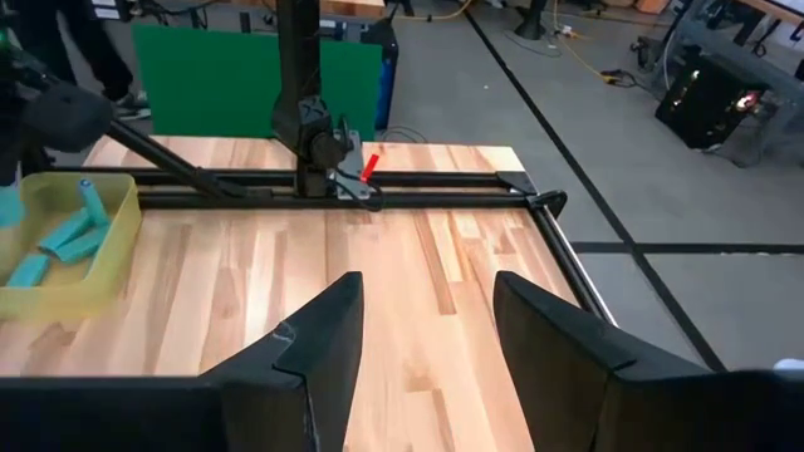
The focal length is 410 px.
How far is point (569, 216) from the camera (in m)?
2.092
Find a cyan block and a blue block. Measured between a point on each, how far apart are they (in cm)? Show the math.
Cyan block: at (93, 205), depth ≈ 51.4 cm
Blue block: at (77, 225), depth ≈ 52.2 cm
Gap in the image plane ≈ 3.7 cm
Depth gap = 52.2 - 51.4 = 0.8 cm
Distance = √(gap in the image plane² + depth gap²) = √(3.7² + 0.8²) = 3.8 cm
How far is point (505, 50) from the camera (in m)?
3.679
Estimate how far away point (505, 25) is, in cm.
423.0
